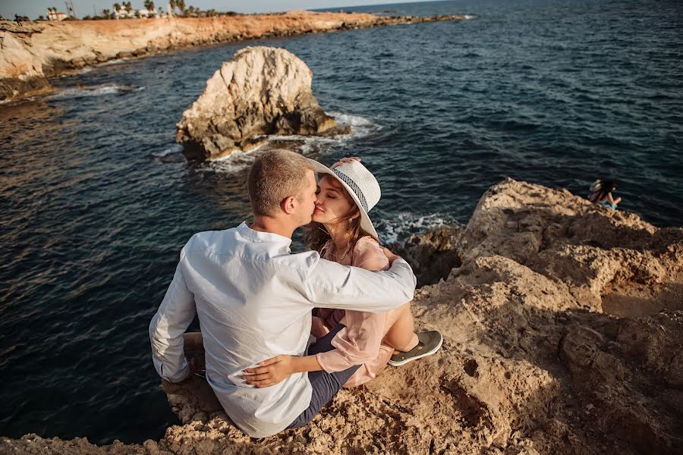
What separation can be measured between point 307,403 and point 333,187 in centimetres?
173

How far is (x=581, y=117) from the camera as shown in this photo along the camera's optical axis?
1945 centimetres

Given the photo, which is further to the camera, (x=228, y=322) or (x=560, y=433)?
(x=560, y=433)

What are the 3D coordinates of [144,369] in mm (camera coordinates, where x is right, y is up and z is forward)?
(-4550, -3288, 8570)

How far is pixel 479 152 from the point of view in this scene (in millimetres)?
17547

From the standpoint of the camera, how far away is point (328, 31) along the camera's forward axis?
79812 millimetres

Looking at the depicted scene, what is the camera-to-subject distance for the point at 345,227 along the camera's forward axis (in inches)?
128

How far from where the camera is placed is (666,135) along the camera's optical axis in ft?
54.7

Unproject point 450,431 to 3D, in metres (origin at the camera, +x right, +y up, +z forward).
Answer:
(0.90, -1.69, 3.08)

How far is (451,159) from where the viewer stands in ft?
57.0

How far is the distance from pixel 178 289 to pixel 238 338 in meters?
0.60

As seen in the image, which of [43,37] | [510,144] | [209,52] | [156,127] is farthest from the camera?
[209,52]

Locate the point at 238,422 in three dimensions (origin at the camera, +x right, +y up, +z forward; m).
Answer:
(-0.80, -1.52, 2.90)

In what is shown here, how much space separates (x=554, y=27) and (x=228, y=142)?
54.3 meters

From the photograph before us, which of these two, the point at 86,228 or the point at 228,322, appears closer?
the point at 228,322

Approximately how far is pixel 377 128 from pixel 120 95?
2487cm

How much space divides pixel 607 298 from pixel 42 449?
21.2 ft

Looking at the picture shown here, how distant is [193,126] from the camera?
19.1m

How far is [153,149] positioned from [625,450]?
22671mm

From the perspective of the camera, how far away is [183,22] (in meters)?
67.5

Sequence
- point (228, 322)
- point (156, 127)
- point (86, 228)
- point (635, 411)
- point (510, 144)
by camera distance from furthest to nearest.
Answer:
1. point (156, 127)
2. point (510, 144)
3. point (86, 228)
4. point (635, 411)
5. point (228, 322)

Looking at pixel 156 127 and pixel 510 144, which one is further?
pixel 156 127

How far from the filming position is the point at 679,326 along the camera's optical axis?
361 cm
